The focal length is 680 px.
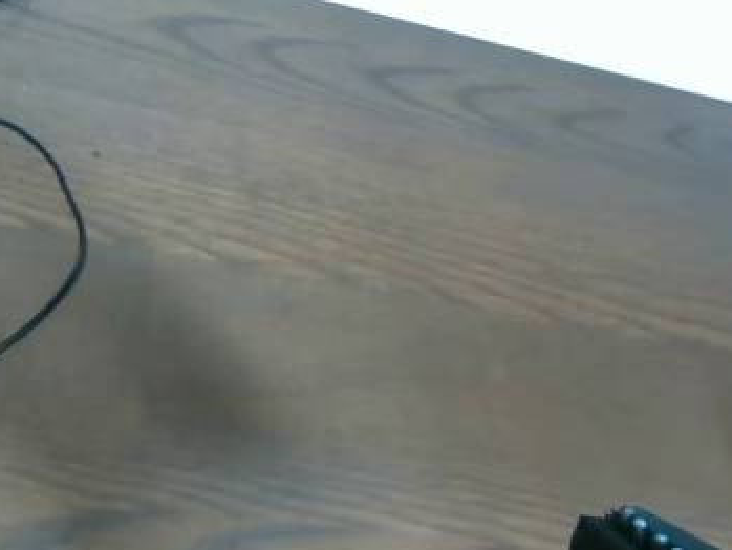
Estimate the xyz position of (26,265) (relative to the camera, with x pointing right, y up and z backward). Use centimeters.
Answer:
(-22.8, 0.7, -43.0)

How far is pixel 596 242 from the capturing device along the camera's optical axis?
63.5 cm

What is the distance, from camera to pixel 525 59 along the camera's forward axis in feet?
2.515

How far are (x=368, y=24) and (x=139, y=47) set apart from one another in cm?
24.2

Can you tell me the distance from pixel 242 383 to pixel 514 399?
19.9cm

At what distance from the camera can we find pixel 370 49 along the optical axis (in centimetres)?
68.8

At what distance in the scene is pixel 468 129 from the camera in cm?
66.7

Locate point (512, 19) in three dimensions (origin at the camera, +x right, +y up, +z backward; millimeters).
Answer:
(147, 263, -746)

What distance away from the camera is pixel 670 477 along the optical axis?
0.517 m

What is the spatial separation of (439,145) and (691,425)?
0.306 metres

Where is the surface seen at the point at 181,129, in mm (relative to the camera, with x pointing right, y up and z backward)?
(-151, 119, -546)

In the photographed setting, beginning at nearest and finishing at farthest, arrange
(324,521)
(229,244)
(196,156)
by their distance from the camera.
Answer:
(324,521) → (229,244) → (196,156)

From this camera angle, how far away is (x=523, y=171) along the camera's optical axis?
659 mm

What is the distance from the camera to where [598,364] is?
1.821ft

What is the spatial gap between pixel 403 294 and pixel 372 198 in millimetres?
93

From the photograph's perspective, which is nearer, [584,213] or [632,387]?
[632,387]

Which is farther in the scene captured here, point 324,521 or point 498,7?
point 498,7

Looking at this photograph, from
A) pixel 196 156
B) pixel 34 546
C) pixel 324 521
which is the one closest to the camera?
pixel 34 546

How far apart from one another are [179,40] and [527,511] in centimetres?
47.9

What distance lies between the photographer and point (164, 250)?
18.69 inches

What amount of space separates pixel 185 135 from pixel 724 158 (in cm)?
56.8

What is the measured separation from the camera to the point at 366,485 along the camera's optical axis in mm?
430

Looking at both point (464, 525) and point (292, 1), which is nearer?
point (464, 525)
